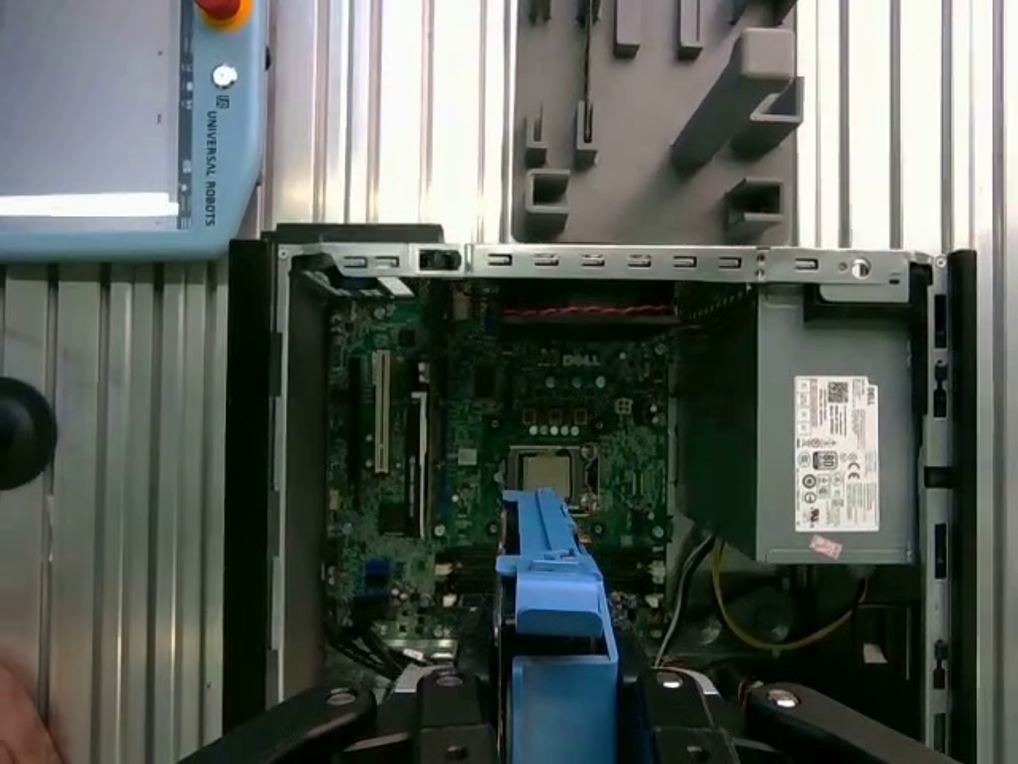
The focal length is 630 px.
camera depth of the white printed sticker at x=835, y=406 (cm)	31
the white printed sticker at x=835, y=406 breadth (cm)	4
